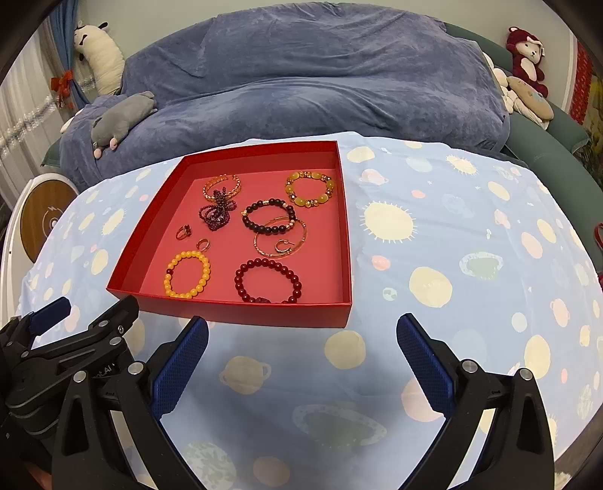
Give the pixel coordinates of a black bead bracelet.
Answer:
(268, 217)

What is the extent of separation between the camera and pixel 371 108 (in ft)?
2.299

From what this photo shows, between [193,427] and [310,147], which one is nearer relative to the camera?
[193,427]

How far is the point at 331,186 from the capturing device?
298 mm

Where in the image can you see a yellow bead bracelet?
(187, 274)

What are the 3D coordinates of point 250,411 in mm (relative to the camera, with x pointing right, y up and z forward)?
(-43, -127, 154)

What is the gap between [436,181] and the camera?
30.1 cm

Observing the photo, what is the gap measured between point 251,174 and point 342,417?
1.093 ft

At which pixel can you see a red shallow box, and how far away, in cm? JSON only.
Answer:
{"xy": [245, 315], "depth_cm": 17.7}

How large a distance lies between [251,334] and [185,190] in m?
0.260

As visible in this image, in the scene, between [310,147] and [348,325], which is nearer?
[348,325]

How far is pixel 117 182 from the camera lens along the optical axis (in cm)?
41.7

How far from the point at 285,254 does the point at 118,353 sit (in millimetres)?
186

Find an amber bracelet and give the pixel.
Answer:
(310, 189)

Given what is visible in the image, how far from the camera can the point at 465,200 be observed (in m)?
0.274

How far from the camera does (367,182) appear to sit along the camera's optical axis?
303 mm

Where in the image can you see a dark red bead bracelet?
[268,281]

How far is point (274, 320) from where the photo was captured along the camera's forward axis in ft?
0.601

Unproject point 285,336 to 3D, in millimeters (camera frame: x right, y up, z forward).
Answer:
(-15, -71, 192)

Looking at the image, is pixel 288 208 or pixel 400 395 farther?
pixel 288 208

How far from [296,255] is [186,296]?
0.123 m

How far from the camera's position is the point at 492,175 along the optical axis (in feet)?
1.024

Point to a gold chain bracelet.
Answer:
(222, 185)
